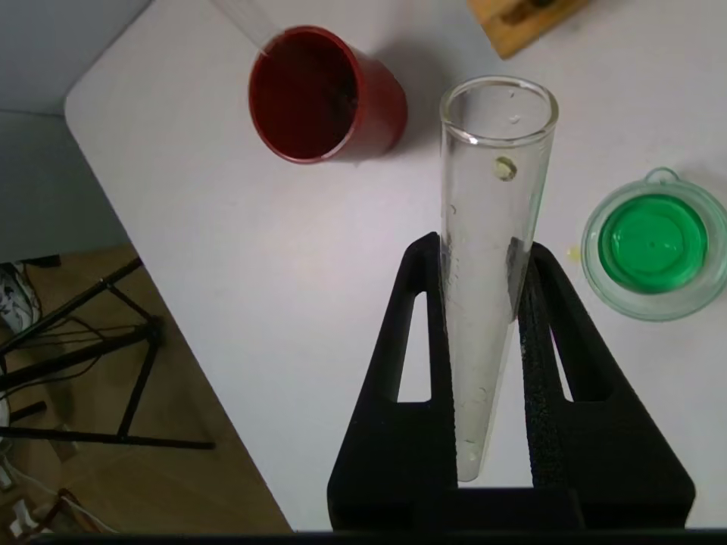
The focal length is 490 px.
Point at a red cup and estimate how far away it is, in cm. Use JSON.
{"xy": [326, 95], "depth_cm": 37.0}
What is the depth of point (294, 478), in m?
0.475
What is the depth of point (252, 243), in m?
0.441
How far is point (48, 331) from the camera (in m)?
1.668
